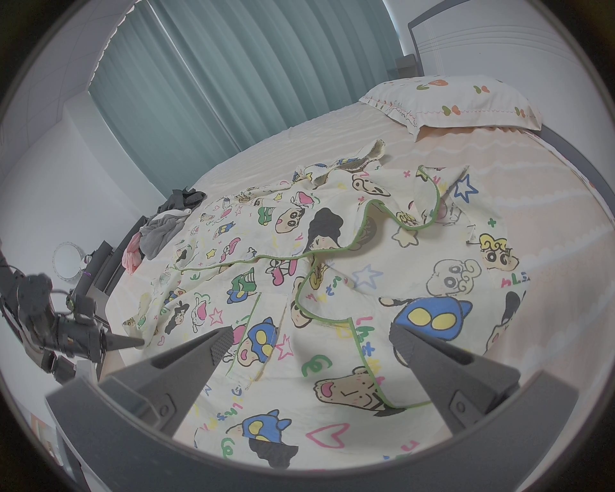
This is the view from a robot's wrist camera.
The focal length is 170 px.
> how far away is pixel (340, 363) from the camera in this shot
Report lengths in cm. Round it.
about 10 centimetres
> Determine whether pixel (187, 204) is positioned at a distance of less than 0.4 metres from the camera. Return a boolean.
false
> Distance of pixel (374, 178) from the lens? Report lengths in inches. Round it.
about 7 inches
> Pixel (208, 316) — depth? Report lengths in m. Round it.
about 0.18 metres
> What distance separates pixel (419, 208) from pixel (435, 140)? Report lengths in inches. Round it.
about 9 inches
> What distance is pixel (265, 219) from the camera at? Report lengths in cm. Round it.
about 25 centimetres
